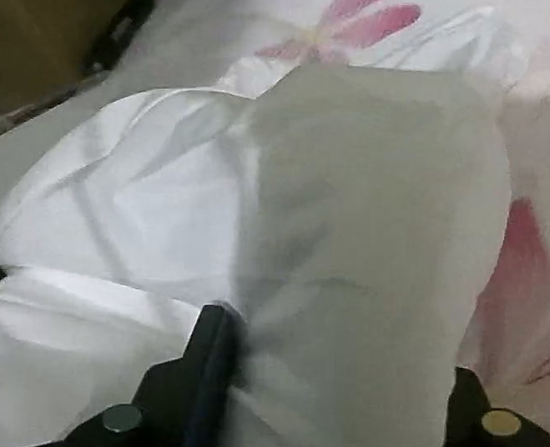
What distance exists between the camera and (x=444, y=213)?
113mm

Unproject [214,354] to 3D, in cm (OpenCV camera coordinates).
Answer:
(-1.3, 2.7, 10.3)

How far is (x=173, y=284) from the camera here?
0.15 meters

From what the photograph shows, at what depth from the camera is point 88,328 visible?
0.16 meters

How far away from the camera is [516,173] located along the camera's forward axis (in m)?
0.15

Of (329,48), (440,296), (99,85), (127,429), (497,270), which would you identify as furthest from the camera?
(99,85)

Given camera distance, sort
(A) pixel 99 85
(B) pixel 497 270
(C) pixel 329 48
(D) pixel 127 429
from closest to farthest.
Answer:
(D) pixel 127 429, (B) pixel 497 270, (C) pixel 329 48, (A) pixel 99 85

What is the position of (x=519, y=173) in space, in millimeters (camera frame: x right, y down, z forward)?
(77, -15, 149)

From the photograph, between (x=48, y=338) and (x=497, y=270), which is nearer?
(x=497, y=270)

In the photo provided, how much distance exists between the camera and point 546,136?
0.15 metres

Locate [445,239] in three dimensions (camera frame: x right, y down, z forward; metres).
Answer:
(0.038, 0.004, 0.109)

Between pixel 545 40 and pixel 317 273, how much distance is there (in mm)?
150

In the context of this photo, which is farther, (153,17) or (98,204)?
(153,17)

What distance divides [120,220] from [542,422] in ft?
0.45

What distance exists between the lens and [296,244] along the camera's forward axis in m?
0.12

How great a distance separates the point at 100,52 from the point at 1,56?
0.07m

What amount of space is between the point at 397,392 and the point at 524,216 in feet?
0.26

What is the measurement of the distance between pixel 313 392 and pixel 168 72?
24.1cm

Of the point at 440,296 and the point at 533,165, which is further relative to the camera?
the point at 533,165

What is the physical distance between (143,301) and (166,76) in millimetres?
173

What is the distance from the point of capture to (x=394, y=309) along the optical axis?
100mm

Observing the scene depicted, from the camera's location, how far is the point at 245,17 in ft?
0.96

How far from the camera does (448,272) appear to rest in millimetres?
105
